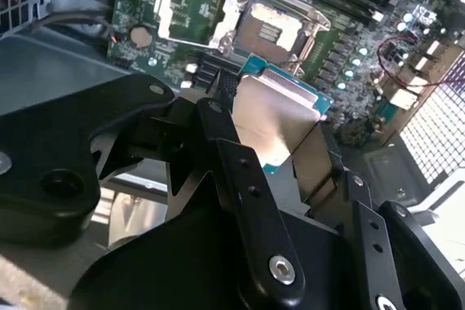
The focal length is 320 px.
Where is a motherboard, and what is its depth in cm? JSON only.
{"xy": [311, 2], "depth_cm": 29.5}
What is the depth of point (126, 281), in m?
0.055
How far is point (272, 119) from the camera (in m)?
0.147
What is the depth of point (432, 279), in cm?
9.1
